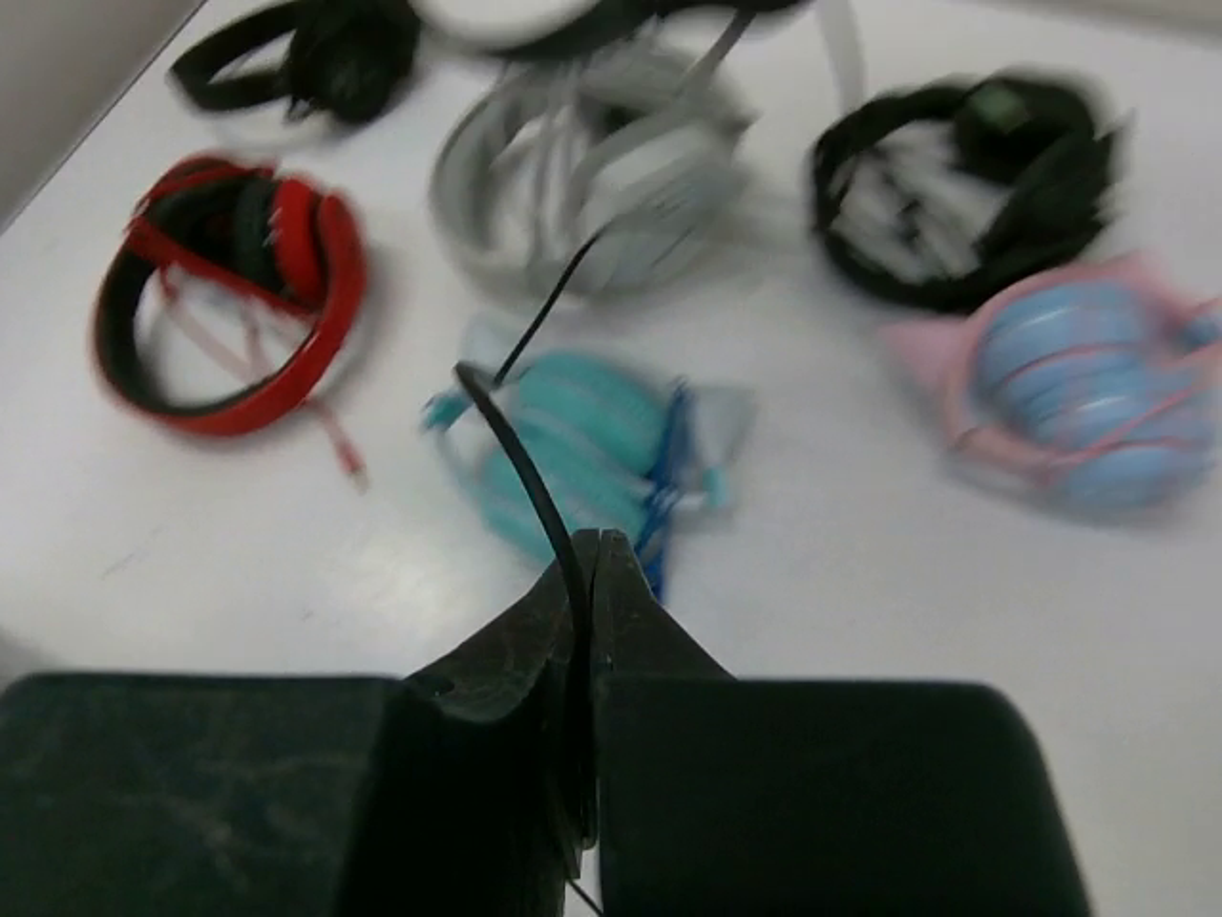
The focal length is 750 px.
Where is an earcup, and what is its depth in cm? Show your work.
Position in the image: (252, 211)
Edges: (251, 178), (260, 287)
Size in the image = √((260 - 251)² + (287 - 178)²) = 109 px
Actual size ≈ 6.7 cm
Distance from the camera = focal length · actual size / size in the image = 750 · 6.7 / 109 = 46.1 cm
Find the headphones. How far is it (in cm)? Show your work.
Position in the image: (346, 65)
Edges: (176, 62), (413, 62)
Size in the image = 413 - 176 = 237 px
Actual size ≈ 17.8 cm
Distance from the camera = focal length · actual size / size in the image = 750 · 17.8 / 237 = 56.3 cm
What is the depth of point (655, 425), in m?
0.394
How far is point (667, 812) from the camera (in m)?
0.030
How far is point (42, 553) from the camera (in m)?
0.459
